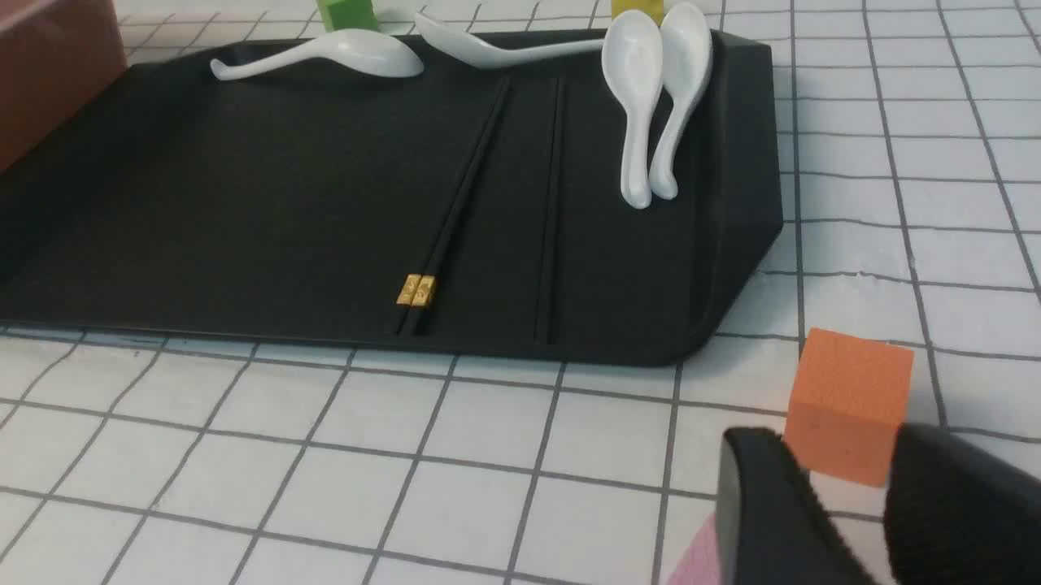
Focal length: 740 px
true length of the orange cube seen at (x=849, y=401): 4.8 cm
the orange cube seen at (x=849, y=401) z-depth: 23.0 cm
